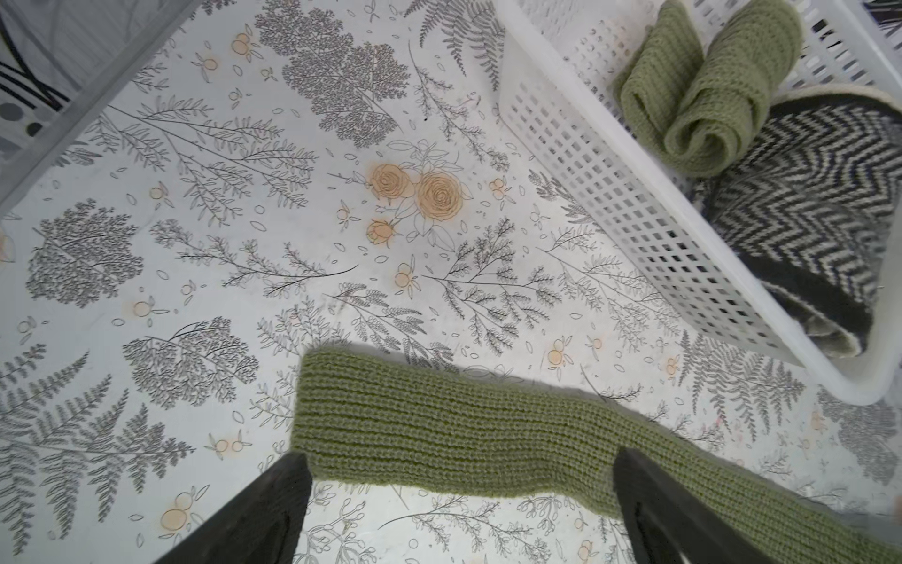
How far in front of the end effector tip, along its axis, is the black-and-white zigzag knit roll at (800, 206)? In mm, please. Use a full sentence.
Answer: Along the gripper's pointing direction, the black-and-white zigzag knit roll at (800, 206) lies ahead of the fingertips by 166 millimeters.
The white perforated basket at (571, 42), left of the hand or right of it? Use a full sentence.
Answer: The side of the gripper that the white perforated basket at (571, 42) is on is the right.
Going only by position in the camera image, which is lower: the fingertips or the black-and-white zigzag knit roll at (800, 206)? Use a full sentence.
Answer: In the camera image, the fingertips appear lower than the black-and-white zigzag knit roll at (800, 206).
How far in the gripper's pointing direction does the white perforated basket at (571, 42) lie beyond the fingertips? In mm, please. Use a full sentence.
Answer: Along the tool axis, the white perforated basket at (571, 42) sits beyond the tool tip by 318 millimeters.
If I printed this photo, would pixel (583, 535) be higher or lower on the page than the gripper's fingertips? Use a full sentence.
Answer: In the photo, pixel (583, 535) appears lower than the gripper's fingertips.
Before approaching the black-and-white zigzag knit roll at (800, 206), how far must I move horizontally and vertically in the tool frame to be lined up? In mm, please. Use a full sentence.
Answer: To line the gripper up with the black-and-white zigzag knit roll at (800, 206) in its own frame, it should move 248 millimeters right and 31 millimeters up.
